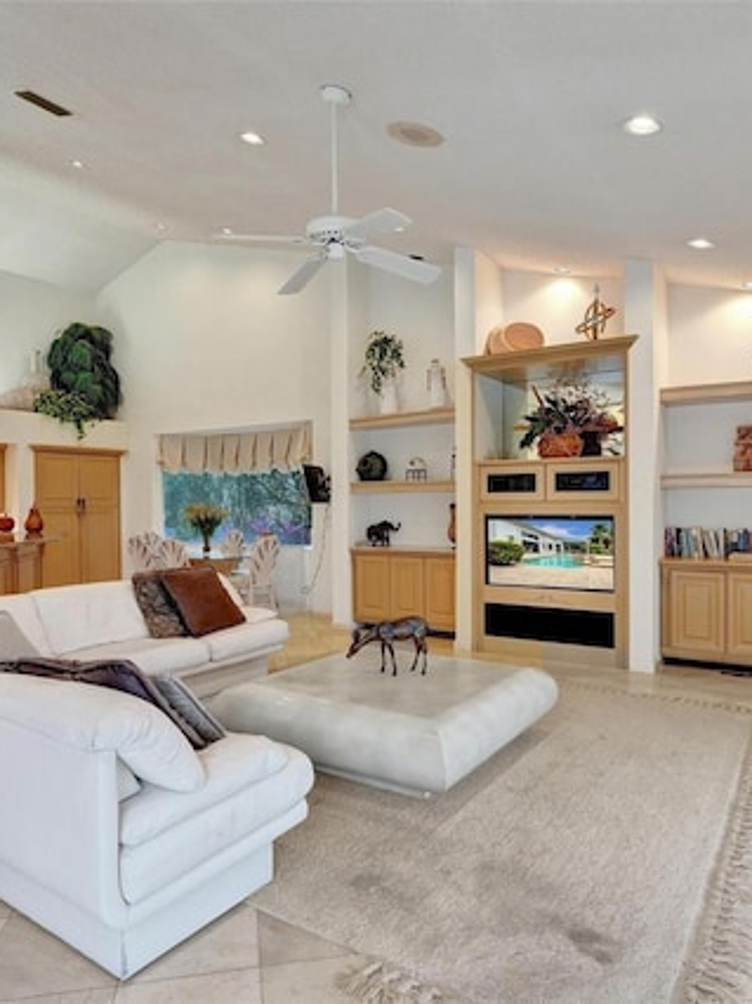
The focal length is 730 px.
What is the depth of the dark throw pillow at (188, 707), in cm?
243.3
